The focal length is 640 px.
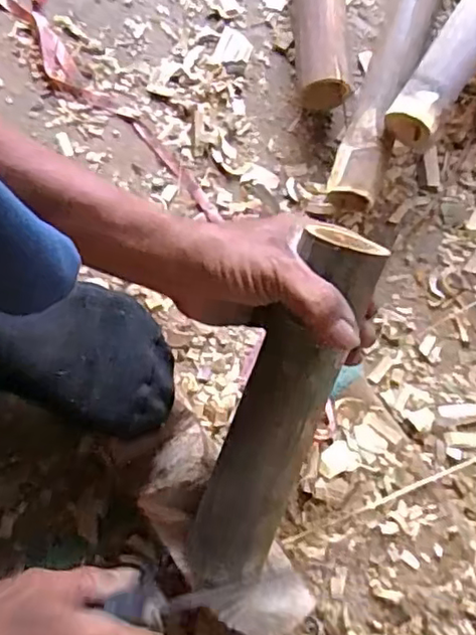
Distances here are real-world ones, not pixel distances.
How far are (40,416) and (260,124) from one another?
344 millimetres

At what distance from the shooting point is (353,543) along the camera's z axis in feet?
1.777

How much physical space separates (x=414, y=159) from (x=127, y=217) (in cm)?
34.0

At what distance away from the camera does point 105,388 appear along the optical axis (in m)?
0.486

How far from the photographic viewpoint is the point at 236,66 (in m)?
0.626

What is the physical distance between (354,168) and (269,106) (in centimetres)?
12.4

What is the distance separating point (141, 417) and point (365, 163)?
0.955ft

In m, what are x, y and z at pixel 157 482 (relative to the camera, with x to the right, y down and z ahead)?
(-0.062, 0.121, 0.496)

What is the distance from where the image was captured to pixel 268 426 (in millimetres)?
443

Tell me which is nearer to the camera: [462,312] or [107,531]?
[107,531]

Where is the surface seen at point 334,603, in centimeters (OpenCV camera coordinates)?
(7.2, 21.5, 52.9)

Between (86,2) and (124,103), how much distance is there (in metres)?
0.131

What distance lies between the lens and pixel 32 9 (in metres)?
0.625

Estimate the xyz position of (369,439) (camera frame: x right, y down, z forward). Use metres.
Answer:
(0.108, 0.097, 0.557)

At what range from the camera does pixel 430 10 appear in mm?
591

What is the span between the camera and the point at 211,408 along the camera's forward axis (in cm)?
56.2

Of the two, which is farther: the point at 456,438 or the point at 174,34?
the point at 174,34

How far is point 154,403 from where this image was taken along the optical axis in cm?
49.2

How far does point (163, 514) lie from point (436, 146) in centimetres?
42.3

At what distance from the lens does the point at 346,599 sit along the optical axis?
0.531 meters

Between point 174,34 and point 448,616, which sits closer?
point 448,616
